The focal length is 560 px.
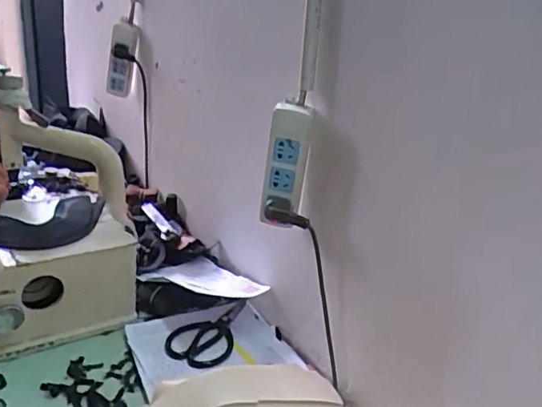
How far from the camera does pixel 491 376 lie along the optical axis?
58.5cm

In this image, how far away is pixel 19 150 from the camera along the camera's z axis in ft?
3.09

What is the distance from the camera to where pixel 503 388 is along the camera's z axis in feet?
1.87

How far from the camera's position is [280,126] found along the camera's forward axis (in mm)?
712

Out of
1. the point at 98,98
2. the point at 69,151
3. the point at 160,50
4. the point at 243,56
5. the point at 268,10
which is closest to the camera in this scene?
the point at 268,10

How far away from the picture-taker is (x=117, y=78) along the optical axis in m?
1.21

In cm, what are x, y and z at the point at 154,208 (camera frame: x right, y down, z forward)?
(-24.1, 1.1, 115.3)

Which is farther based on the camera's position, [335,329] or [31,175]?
[31,175]

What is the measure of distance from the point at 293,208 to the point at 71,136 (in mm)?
405

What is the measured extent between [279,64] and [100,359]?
496 millimetres

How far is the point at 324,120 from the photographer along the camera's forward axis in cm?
73.7

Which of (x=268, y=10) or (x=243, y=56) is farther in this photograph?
(x=243, y=56)

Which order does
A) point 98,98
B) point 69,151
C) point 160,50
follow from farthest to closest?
point 98,98, point 160,50, point 69,151

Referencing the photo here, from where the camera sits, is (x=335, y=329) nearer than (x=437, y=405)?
No

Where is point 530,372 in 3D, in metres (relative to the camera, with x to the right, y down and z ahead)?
(0.247, 0.161, 0.535)

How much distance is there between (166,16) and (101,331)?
551 mm

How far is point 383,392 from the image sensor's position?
2.351 feet

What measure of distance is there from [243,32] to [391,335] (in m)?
0.44

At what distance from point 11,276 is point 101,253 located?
0.12 metres

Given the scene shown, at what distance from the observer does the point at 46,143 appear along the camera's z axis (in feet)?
3.05

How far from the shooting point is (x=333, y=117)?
72.2 centimetres

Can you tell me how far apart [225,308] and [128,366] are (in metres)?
0.18

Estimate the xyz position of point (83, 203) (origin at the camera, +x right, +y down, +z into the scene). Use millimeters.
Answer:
(-312, 1, 931)
